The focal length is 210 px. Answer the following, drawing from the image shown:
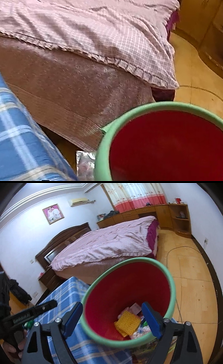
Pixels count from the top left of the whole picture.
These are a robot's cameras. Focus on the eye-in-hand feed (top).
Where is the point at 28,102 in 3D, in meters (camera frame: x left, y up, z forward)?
(0.299, -0.038, 0.722)

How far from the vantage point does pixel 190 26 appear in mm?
2555

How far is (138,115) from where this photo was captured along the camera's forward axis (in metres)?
0.300

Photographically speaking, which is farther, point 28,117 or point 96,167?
point 28,117

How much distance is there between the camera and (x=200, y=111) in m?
0.319

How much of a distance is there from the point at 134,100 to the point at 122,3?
660 millimetres

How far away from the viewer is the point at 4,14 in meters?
0.684

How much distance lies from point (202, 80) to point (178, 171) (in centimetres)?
167.3

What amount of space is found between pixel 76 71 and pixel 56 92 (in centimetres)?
10.7

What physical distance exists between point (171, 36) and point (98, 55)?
7.242 feet

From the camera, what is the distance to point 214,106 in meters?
1.576

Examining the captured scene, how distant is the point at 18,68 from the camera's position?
2.190 feet

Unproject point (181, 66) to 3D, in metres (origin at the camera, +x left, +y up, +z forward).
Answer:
(-0.668, 0.247, 1.934)

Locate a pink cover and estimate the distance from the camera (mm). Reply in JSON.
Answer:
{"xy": [33, 9], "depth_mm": 712}

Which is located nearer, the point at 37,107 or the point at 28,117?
the point at 28,117

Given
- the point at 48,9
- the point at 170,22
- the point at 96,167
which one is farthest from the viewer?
the point at 170,22

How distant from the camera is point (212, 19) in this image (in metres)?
2.276

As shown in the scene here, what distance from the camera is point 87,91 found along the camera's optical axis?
2.091ft
